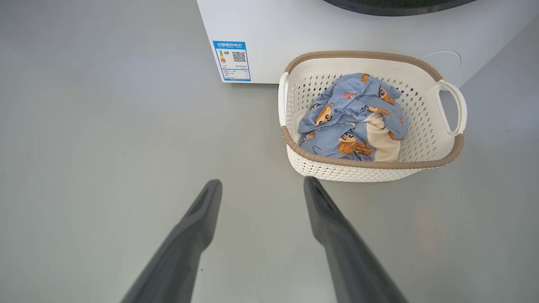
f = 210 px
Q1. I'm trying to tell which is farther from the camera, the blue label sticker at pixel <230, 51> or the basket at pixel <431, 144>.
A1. From the camera's viewpoint, the farther of the blue label sticker at pixel <230, 51> and the basket at pixel <431, 144> is the blue label sticker.

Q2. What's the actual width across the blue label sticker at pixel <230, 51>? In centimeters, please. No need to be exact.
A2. Side to side, the width of the blue label sticker at pixel <230, 51> is about 6 cm.

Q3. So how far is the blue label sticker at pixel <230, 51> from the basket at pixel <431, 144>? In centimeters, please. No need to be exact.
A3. The distance of the blue label sticker at pixel <230, 51> from the basket at pixel <431, 144> is about 39 cm.

